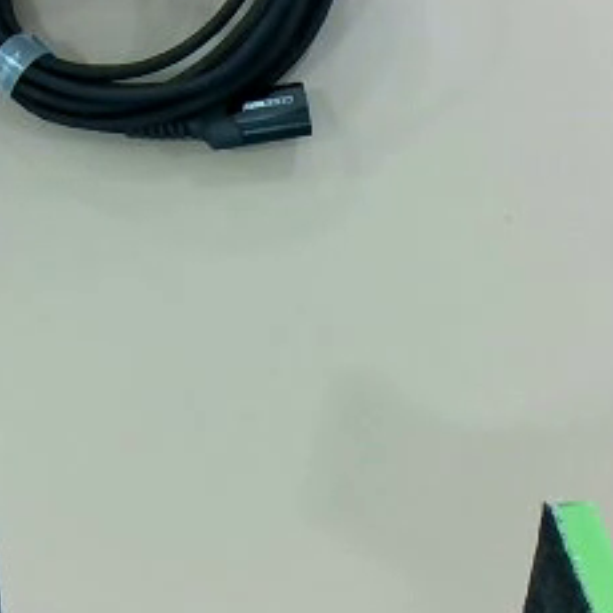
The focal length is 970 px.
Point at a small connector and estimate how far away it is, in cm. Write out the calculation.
Location: (275, 115)
Edges: (192, 127), (307, 108)
Apparent span = √((307 - 192)² + (127 - 108)²) = 117 px
Physical span ≈ 3.5 cm
Depth = focal length × physical span / apparent span = 970 × 3.5 / 117 = 29.0 cm
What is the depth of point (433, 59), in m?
0.30
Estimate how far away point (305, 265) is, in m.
0.30
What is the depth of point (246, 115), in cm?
28.1
